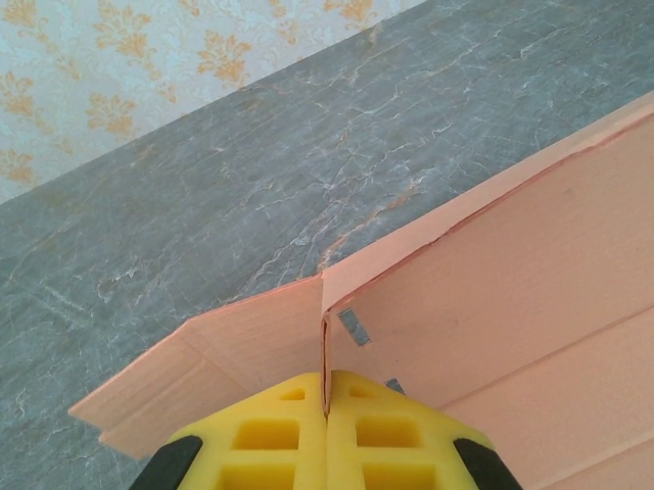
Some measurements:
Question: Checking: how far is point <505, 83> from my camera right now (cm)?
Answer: 28.0 cm

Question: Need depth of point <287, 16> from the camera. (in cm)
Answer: 39.4 cm

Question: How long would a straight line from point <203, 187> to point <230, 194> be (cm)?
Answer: 3.6 cm

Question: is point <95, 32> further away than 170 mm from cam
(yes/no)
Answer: Yes

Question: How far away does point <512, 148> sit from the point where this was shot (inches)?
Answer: 9.5 in

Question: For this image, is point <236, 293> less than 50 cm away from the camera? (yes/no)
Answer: Yes

